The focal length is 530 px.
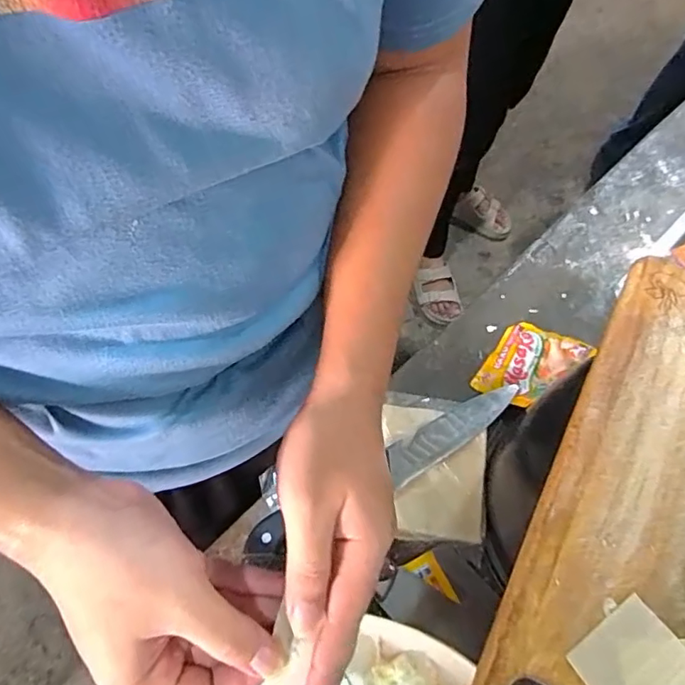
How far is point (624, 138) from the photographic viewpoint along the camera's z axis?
5.668 ft

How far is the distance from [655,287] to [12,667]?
133.0 cm

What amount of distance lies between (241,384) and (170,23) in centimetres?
20.3

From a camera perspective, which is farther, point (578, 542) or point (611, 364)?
point (611, 364)

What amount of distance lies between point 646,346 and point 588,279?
240mm

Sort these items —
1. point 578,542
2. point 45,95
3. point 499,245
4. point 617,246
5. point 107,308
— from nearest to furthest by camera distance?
point 45,95 → point 107,308 → point 578,542 → point 617,246 → point 499,245

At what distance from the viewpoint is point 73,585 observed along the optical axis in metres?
0.226

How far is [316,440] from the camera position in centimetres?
25.9

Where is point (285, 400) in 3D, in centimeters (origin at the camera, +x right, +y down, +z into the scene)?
(-3.9, 3.9, 35.9)

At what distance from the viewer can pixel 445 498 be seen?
432 mm

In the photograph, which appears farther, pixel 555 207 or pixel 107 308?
pixel 555 207

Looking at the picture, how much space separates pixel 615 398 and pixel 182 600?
26.0 centimetres

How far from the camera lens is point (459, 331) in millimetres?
517

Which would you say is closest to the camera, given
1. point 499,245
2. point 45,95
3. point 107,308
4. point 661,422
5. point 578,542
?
point 45,95

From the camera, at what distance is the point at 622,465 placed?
29.5 cm

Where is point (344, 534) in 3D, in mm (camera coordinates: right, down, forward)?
(2, 92, 253)

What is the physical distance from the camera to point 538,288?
1.772ft

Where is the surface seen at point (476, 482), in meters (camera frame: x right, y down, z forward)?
(0.109, 0.113, 0.426)

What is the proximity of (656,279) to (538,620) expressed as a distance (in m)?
0.233

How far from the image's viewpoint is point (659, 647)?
0.251 metres

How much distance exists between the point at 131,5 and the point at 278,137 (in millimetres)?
83

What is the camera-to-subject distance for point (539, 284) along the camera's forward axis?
1.781 ft

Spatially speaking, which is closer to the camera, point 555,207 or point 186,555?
point 186,555
